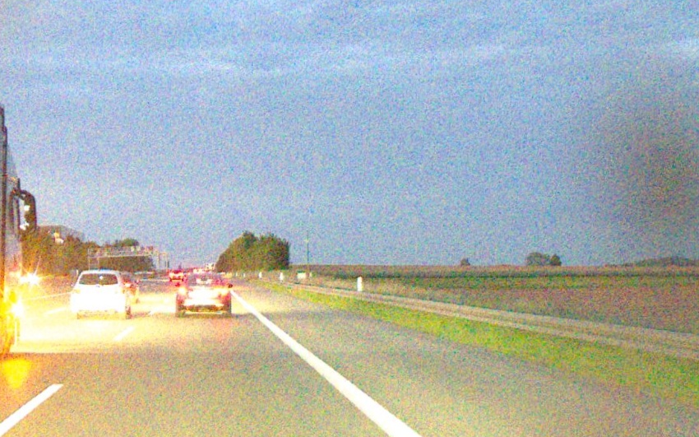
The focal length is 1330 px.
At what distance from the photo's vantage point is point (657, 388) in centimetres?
1754

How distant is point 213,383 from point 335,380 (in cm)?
175

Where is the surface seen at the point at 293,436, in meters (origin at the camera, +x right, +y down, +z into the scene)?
(-0.51, 1.93, 12.25)

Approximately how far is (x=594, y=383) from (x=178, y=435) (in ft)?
27.0

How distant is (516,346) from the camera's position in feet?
85.2

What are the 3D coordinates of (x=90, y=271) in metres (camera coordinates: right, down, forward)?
(-7.83, 1.51, 39.72)

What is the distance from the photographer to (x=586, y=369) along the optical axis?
20692 mm

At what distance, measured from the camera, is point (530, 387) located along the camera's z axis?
18.1 meters

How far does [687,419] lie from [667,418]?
0.68 feet

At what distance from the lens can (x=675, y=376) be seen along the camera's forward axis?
1750 centimetres

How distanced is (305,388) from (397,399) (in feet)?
5.73

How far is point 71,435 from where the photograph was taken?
11979 millimetres

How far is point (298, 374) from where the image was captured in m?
19.9

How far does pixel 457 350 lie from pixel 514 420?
12.7 metres

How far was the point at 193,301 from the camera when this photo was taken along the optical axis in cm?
4231

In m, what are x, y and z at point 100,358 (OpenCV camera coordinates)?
(-4.31, 2.31, 22.69)

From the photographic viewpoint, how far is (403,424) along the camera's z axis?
13458 millimetres

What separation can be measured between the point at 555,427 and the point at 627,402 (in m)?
2.96
